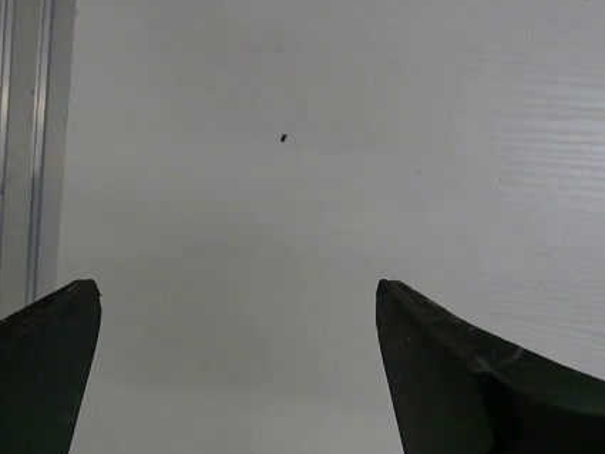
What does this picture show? Two dark gripper fingers reach in over a mostly bare, pale grey surface with a small dark speck on it and a metallic strip along the left side.
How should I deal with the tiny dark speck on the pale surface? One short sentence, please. Try wiping it gently with a soft cloth, since it may be just a mark or a crumb.
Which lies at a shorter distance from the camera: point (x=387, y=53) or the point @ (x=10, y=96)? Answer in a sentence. Measured from the camera, the closer of point (x=387, y=53) and the point @ (x=10, y=96) is point (x=387, y=53).
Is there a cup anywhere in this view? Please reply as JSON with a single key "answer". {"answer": "no"}
